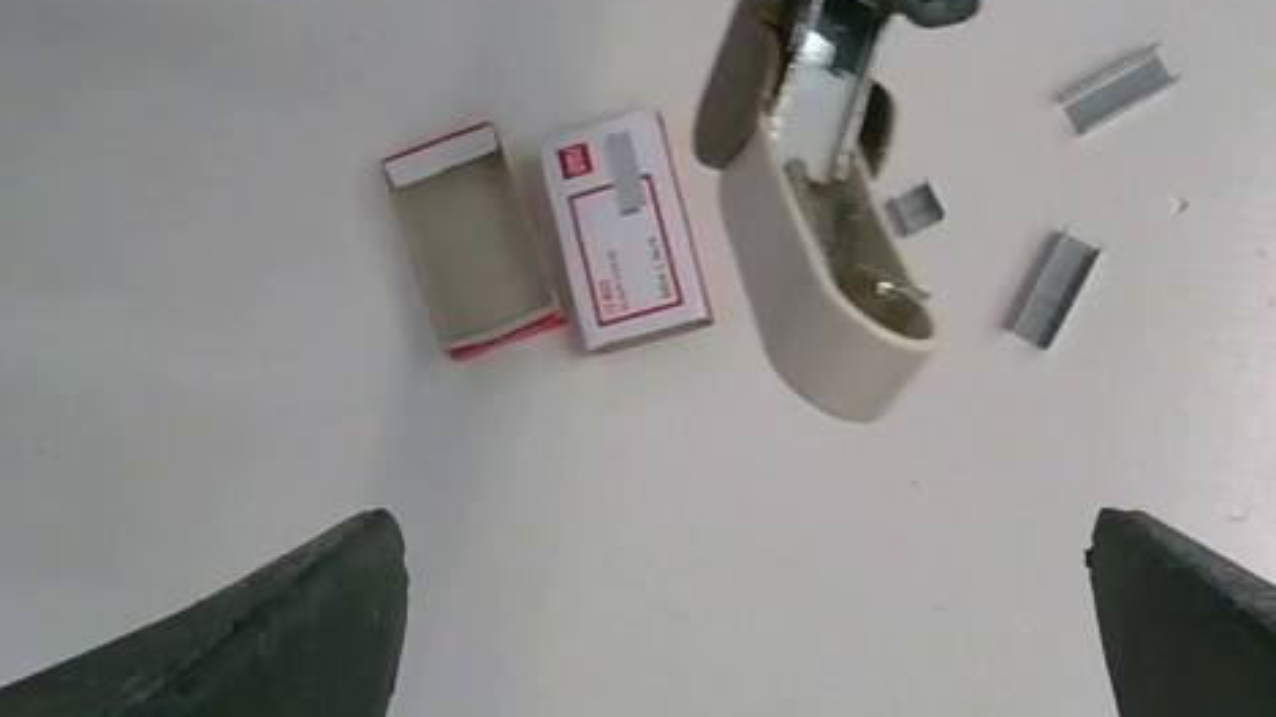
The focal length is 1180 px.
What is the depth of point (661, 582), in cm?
35.3
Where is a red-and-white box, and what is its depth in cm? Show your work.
Location: (631, 256)
Endpoints: (595, 125), (648, 339)
Size in the image = sqrt((648 - 595)**2 + (339 - 125)**2) = 220 px
True size ~ 6.9 cm
Distance from the camera = focal length * true size / size in the image = 1180 * 6.9 / 220 = 37.0 cm
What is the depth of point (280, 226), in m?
0.375
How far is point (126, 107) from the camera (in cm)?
38.3
